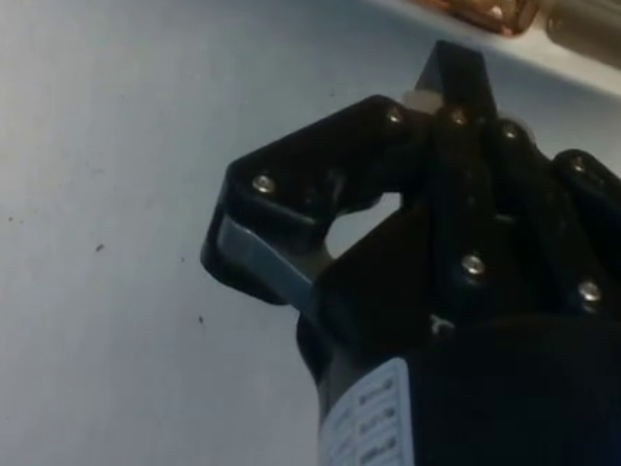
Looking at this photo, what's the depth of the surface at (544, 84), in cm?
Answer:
Around 39 centimeters.
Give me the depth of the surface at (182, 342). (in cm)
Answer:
Looks like 41 centimeters.
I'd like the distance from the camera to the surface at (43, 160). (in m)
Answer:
The surface at (43, 160) sits about 0.38 meters away.
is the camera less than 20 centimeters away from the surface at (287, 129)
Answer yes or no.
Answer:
no
